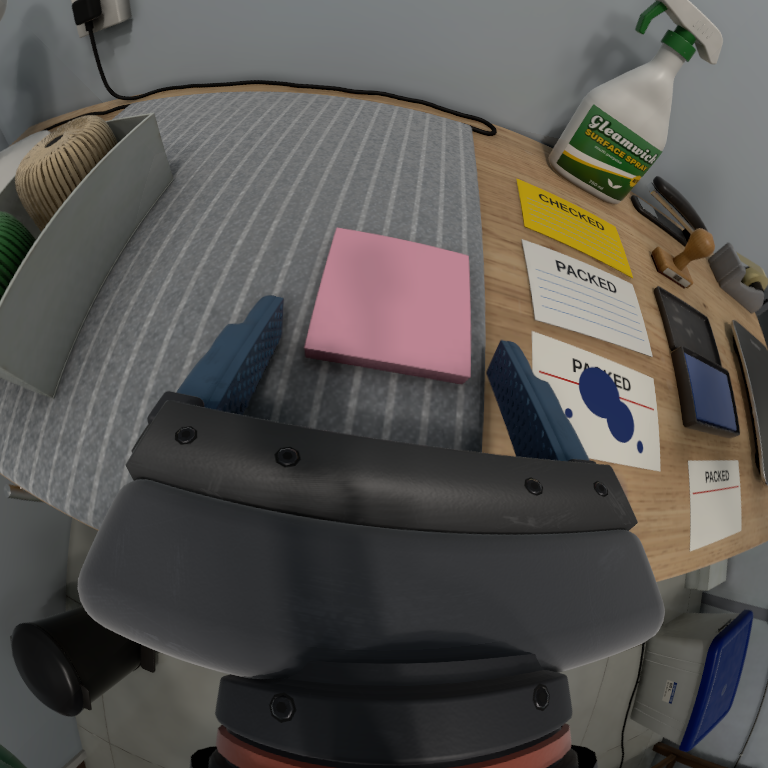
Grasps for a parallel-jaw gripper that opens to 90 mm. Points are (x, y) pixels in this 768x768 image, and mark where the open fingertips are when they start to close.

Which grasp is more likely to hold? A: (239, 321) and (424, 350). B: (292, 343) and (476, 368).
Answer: B

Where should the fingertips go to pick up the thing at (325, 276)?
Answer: [[307, 286], [477, 319]]

